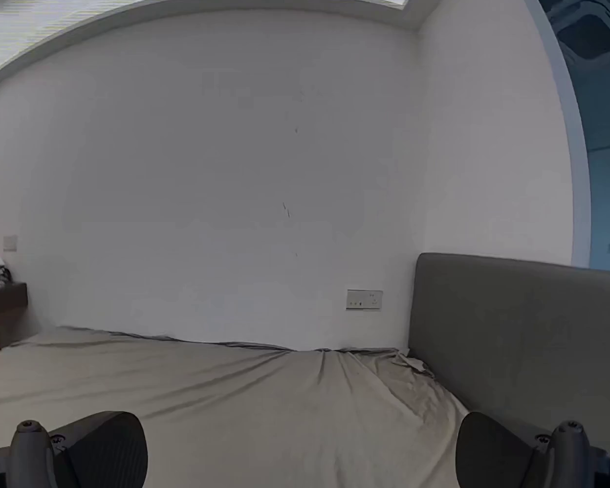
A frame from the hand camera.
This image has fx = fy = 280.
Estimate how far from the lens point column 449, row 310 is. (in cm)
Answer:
The depth is 93.4 cm.
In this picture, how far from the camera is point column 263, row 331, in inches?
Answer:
Roughly 49.2 in from the viewpoint.
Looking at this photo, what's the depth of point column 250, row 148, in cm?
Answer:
It's about 123.8 cm away.
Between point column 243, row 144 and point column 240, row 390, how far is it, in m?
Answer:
I get 1.040 m.
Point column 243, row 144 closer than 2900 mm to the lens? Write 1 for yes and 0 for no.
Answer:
1
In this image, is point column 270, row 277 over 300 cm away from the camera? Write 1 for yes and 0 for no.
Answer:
0
